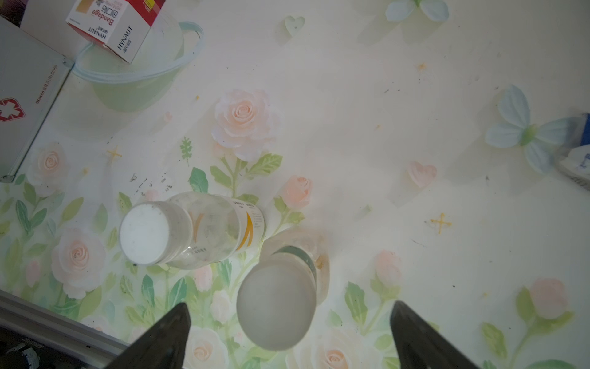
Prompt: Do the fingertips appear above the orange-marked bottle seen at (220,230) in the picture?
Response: no

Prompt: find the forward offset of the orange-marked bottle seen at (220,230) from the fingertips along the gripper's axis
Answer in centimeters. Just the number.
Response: 8.7

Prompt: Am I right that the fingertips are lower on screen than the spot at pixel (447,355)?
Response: no

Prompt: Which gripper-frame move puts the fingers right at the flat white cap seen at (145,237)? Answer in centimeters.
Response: left by 9.6; up by 0.3; forward by 4.5

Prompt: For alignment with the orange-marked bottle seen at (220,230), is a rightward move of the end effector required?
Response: no

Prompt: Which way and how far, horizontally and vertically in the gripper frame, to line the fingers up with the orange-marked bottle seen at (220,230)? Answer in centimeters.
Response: left by 6.3; down by 2.2

